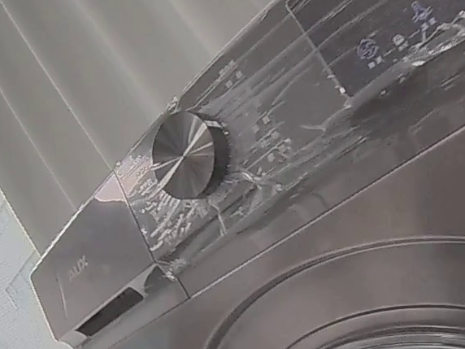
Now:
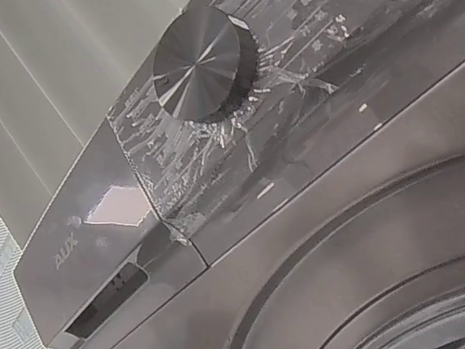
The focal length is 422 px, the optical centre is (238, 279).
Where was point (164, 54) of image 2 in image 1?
[159, 147]
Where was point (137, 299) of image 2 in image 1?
[134, 312]
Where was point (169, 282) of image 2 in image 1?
[159, 304]
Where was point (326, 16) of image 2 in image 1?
[278, 136]
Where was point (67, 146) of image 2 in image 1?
[69, 131]
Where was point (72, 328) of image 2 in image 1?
[81, 329]
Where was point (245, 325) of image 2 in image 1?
[216, 341]
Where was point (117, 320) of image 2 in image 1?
[117, 327]
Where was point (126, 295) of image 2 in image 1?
[125, 308]
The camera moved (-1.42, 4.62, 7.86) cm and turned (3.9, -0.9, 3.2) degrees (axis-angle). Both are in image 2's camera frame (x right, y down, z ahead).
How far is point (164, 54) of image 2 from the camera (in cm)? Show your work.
Same point in image 1: (159, 147)
Lens distortion: too large to triangulate
Estimated depth: about 20.4 cm
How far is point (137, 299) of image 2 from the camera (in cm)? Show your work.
Same point in image 1: (134, 312)
Lens distortion: small
Corrected for the turn = (134, 312) rotated by (-3.9, 0.9, -3.2) degrees = (143, 347)
Parallax in y = 347 - 299 = 48 px
Pixels from centre = 347 - 279 = 68 px
Depth = (focal length * move down - pixels from centre * move ahead) / parallax = (422 * 4.62 - 68 * 7.86) / 48 = (1949.64 - 534.48) / 48 = 1415.16 / 48 = 29.5 cm
